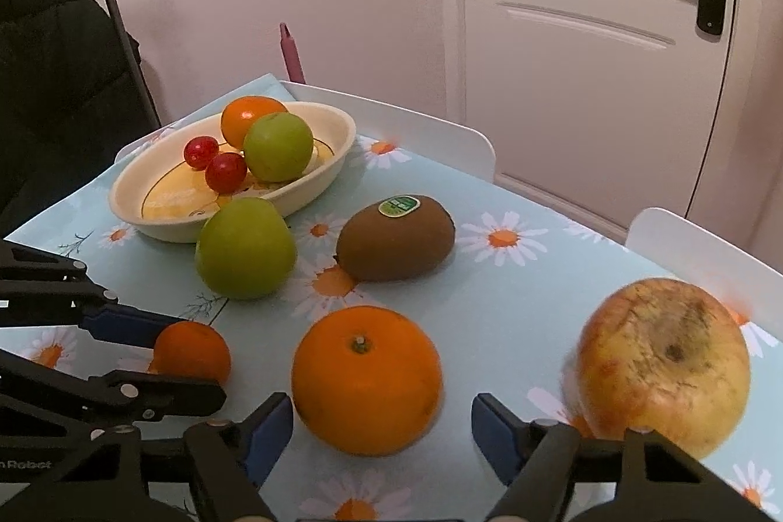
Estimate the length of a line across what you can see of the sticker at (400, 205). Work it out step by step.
Real span ≈ 2.2 cm
Edges: (380, 212), (419, 199)
Apparent span = √((419 − 380)² + (212 − 199)²) = 41 px
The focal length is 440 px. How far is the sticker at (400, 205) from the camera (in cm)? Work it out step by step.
Distance = focal length × real span ÷ apparent span = 440 × 2.2 ÷ 41 = 23.6 cm
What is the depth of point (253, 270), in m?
0.208
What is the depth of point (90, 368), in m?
0.206
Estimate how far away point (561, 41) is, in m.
0.913
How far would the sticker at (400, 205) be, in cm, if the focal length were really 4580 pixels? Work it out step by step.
Distance = focal length × real span ÷ apparent span = 4580 × 2.2 ÷ 41 = 245.8 cm
